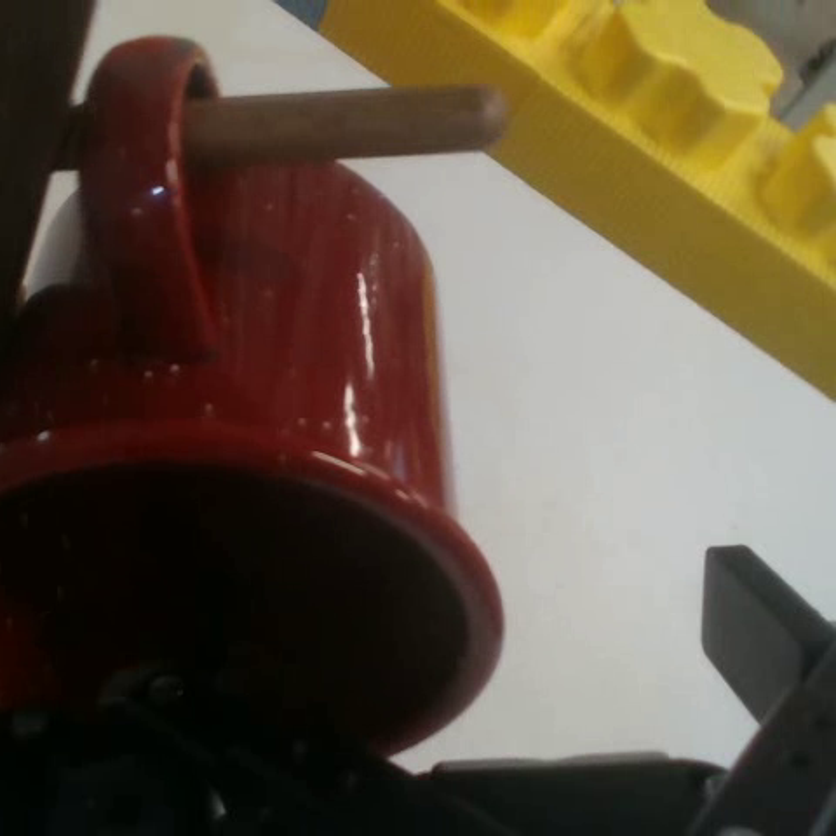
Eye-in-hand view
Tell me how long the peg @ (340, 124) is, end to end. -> roughly 4.5 cm
